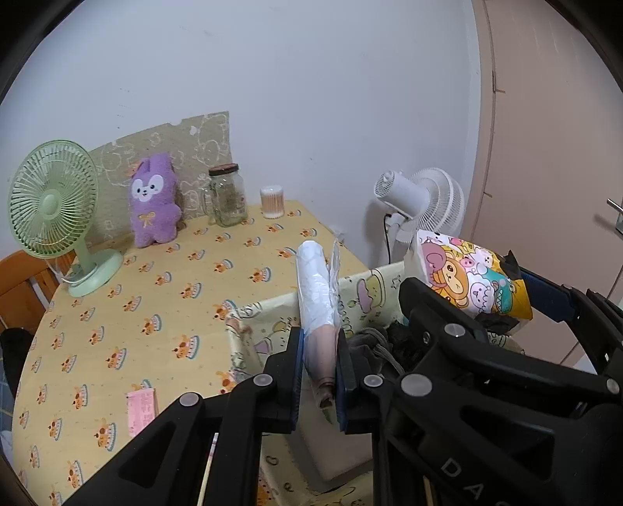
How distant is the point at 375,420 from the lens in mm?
65

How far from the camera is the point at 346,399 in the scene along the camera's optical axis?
7.1cm

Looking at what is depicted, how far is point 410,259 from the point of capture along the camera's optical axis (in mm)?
121

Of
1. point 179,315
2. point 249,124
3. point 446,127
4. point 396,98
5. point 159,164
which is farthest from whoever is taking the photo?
point 446,127

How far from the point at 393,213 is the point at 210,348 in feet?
2.062

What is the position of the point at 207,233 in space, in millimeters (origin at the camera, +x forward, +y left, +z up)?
(517, 248, 90)

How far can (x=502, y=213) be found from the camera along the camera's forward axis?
802 millimetres

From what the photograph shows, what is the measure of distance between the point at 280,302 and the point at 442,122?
993 mm

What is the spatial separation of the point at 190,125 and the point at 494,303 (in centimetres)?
67.2

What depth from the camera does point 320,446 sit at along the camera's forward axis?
0.492 feet

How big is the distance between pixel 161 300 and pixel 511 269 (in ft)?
1.403

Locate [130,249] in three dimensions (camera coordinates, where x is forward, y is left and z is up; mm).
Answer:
(473, 464, 57)

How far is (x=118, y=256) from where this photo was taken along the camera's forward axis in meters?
0.427

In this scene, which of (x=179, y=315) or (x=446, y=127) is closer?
(x=179, y=315)

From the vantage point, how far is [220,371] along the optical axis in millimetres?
237

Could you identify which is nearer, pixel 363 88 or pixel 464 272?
pixel 464 272

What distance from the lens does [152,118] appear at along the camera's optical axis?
407 mm

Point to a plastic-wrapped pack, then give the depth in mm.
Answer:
(315, 295), 123 mm
